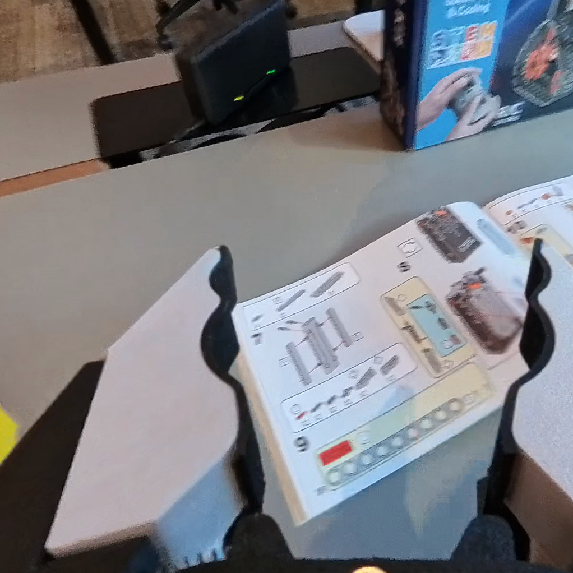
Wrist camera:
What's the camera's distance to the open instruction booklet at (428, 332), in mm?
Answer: roughly 230 millimeters
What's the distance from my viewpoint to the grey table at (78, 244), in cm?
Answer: roughly 33.0 centimeters
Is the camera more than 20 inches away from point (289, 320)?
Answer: no
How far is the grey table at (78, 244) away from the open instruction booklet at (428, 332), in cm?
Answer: roughly 23.3 centimeters
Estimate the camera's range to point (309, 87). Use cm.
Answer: roughly 42.7 centimeters
